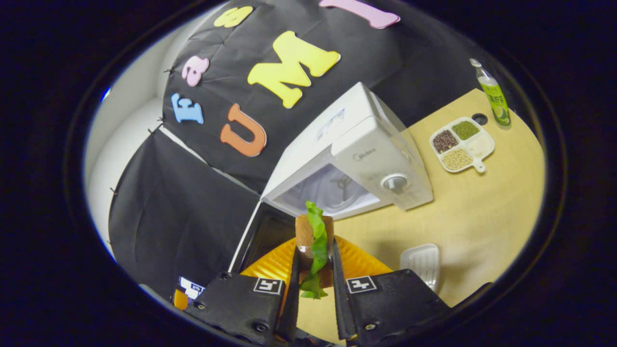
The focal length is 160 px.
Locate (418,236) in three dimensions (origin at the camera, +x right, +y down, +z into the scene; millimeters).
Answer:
(218, 136, 234)

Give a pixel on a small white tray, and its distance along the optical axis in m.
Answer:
(423,262), 0.177 m

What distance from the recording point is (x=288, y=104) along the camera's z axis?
1.916 ft

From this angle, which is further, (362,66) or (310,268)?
(362,66)

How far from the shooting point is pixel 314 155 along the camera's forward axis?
0.870 feet

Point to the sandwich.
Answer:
[314,241]

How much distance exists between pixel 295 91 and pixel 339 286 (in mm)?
667

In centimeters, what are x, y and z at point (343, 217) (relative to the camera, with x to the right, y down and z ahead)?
(10.1, 13.8, 44.6)

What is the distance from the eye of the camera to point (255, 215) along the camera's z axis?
41.9 cm

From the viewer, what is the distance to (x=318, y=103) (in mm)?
551

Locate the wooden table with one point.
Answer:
(482, 207)

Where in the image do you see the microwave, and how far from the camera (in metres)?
[356, 164], 0.215 metres

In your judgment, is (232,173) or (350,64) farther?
(232,173)

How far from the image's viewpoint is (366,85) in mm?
432

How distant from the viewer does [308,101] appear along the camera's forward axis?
558 mm

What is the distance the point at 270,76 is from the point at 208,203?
92.7 cm

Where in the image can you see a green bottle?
(494,96)

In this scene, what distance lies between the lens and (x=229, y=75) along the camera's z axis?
49.7 cm

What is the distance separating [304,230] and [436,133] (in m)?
0.439

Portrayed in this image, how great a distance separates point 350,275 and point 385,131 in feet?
0.574

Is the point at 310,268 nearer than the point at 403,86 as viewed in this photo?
Yes

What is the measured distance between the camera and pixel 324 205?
491 mm
